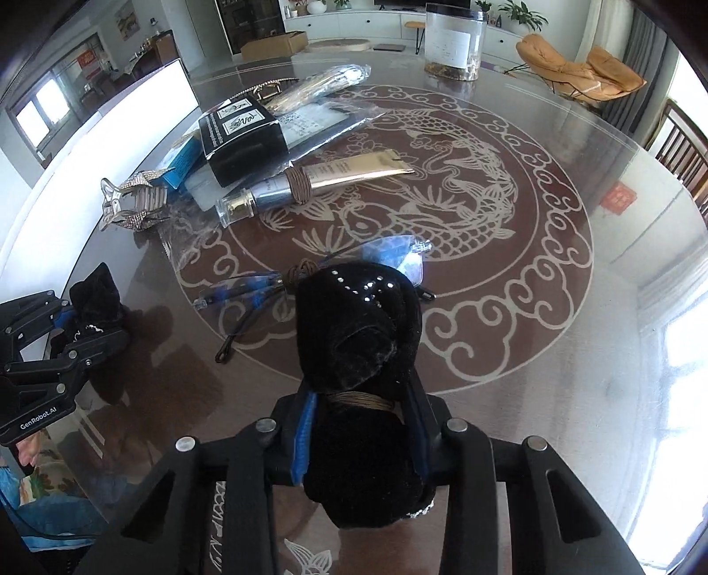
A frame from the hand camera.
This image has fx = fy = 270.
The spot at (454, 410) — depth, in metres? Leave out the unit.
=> 0.125
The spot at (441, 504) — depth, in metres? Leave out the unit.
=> 0.106
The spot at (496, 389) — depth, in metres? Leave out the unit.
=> 0.127
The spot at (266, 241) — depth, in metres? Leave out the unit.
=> 0.171
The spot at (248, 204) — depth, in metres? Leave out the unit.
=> 0.156
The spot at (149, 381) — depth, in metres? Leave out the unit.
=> 0.138
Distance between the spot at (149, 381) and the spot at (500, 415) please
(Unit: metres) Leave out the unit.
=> 0.216
